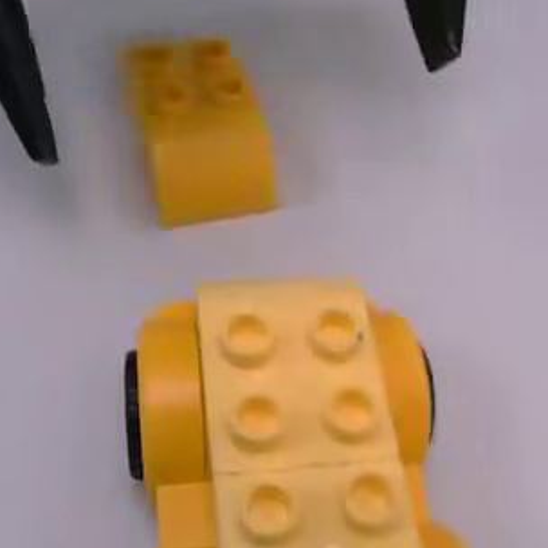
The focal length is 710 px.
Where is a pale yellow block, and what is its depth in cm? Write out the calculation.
Pixel: (291, 365)
Opposite edges: (205, 381), (379, 365)
Size in the image = √((379 - 205)² + (381 - 365)²) = 175 px
Physical size ≈ 3.1 cm
Depth = focal length × physical size / size in the image = 710 × 3.1 / 175 = 12.6 cm
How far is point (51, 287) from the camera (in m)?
0.177
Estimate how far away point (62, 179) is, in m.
0.196
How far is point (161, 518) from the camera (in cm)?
12.8
